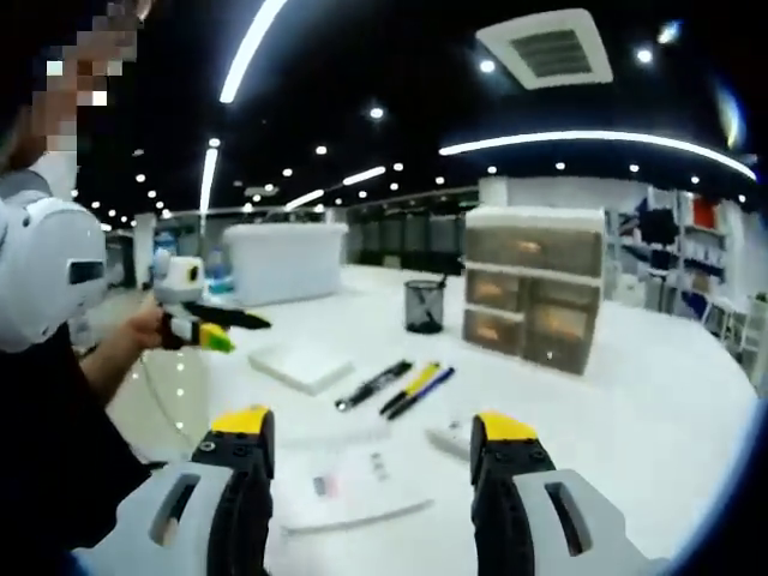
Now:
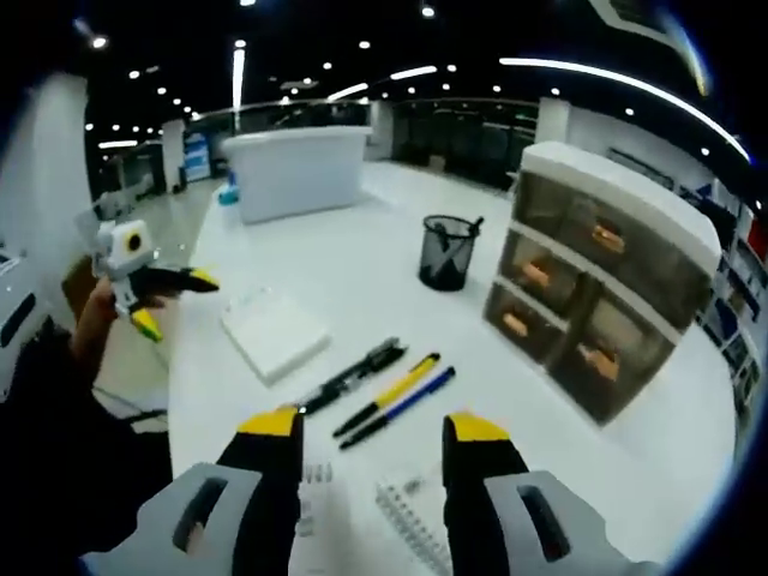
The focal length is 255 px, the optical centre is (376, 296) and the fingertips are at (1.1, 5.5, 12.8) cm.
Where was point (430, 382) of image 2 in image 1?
[439, 377]
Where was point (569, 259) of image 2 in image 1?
[510, 272]
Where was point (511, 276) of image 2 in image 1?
[475, 301]
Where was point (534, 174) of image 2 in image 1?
[476, 228]
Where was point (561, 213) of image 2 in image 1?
[499, 245]
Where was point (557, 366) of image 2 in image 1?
[527, 349]
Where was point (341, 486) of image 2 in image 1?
[398, 439]
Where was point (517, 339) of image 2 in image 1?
[492, 344]
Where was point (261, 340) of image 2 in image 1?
[297, 366]
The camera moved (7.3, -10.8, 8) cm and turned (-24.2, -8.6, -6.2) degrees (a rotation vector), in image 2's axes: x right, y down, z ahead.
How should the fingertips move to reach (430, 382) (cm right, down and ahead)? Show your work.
Same point in image 1: (439, 377)
Lens distortion: small
Without the rotation = (439, 377) rotated by (24.2, 8.6, 6.2) degrees = (474, 276)
Parallax in y = 276 − 382 = -106 px
Pixels from centre = 276 − 296 = -20 px
Depth = (focal length × move down − pixels from centre × move ahead) ÷ parallax = (255 × (-10.8) − (-20) × 8) ÷ (-106) = (-2754 − (-160)) ÷ (-106) = -2594 ÷ (-106) = 24.5 cm
Right of the camera ≈ 5.4 cm
Down from the camera ≈ 8.7 cm
From the fingertips = (right, down, depth) − fingertips = (5.4, 8.7, 24.5) − (1.1, 5.5, 12.8) = (4.3, 3.2, 11.7) cm
If I closed now, would that point be between the fingertips? no
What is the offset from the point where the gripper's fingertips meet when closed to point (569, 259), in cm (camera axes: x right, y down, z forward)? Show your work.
Same point in image 1: (510, 272)
Lens distortion: noticeable, but triangulation still works here
Without the rotation = (510, 272) rotated by (24.2, 8.6, 6.2) degrees = (597, 164)
Parallax in y = 164 − 259 = -95 px
Pixels from centre = 164 − 296 = -132 px
Depth = (focal length × move down − pixels from centre × move ahead) ÷ parallax = (255 × (-10.8) − (-132) × 8) ÷ (-95) = (-2754 − (-1056)) ÷ (-95) = -1698 ÷ (-95) = 17.9 cm
Right of the camera ≈ 17.4 cm
Down from the camera ≈ -3.3 cm
From the fingertips = (right, down, depth) − fingertips = (17.4, -3.3, 17.9) − (1.1, 5.5, 12.8) = (16.3, -8.8, 5.1) cm
If I closed now, would that point be between the fingertips? no
